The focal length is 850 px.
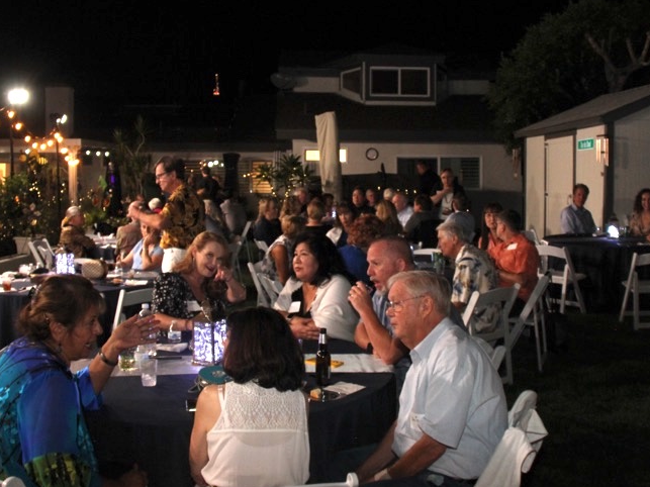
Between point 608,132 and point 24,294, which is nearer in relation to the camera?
point 24,294

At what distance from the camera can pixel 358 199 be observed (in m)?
13.4

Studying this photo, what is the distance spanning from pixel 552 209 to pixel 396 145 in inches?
249

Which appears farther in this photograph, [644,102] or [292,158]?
[292,158]

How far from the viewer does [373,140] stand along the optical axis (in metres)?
22.5

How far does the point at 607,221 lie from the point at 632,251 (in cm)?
383

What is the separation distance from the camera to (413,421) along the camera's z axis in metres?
3.31

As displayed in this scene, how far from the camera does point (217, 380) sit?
3.64 m

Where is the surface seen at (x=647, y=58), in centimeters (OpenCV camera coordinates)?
(981, -564, 2568)

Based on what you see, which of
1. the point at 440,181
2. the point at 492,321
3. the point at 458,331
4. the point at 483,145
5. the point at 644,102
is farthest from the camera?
the point at 483,145

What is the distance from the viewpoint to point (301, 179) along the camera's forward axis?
20.4m

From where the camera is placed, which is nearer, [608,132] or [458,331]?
[458,331]

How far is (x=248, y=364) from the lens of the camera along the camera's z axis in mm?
2888

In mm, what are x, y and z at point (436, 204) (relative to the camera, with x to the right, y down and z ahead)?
(1928, -676, 14660)

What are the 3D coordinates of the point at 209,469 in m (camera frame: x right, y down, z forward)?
(-0.38, 0.75, 2.83)

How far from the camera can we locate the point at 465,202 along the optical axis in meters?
10.7

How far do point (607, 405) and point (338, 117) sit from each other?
1745 centimetres

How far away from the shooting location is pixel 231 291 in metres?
5.73

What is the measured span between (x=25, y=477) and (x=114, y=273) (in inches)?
217

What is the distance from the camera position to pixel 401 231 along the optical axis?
911 cm

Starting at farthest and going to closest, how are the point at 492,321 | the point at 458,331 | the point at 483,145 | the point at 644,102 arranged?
the point at 483,145
the point at 644,102
the point at 492,321
the point at 458,331

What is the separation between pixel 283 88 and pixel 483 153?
6.20 meters

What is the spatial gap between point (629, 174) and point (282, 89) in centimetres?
1331
